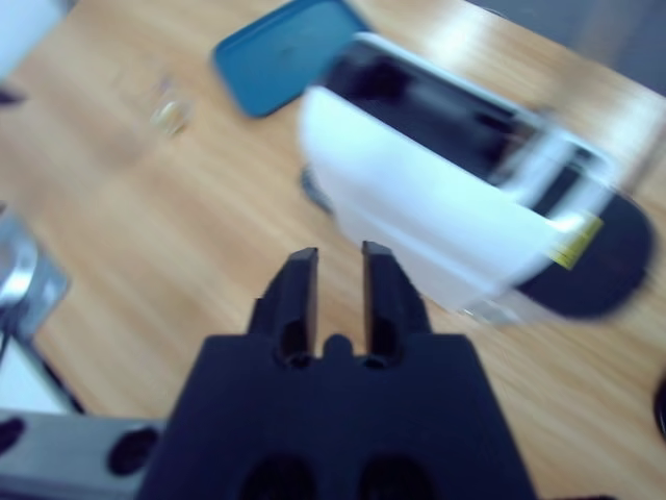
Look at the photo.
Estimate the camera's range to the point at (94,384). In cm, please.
Around 40.3 centimeters.

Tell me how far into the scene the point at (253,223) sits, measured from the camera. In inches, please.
Roughly 17.0 inches.

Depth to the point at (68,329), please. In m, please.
Close to 0.427 meters.

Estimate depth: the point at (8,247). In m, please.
That's 0.437 meters.

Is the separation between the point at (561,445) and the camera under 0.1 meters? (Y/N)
N

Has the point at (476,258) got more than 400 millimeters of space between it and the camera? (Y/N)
N

